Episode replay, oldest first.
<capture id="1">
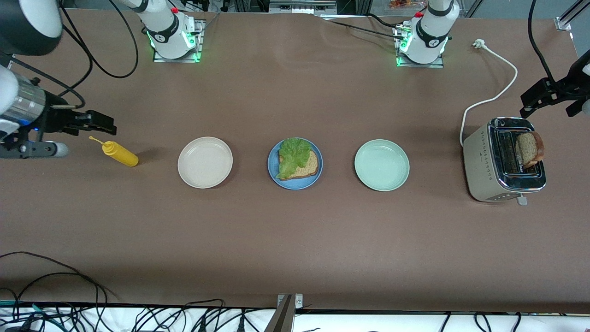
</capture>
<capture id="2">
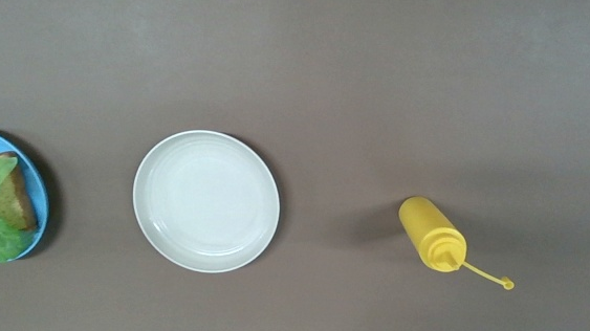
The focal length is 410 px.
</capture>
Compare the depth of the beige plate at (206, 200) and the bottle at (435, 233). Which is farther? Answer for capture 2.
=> the beige plate
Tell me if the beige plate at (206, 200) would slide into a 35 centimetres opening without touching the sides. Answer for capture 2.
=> yep
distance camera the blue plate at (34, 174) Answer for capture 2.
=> 56 centimetres
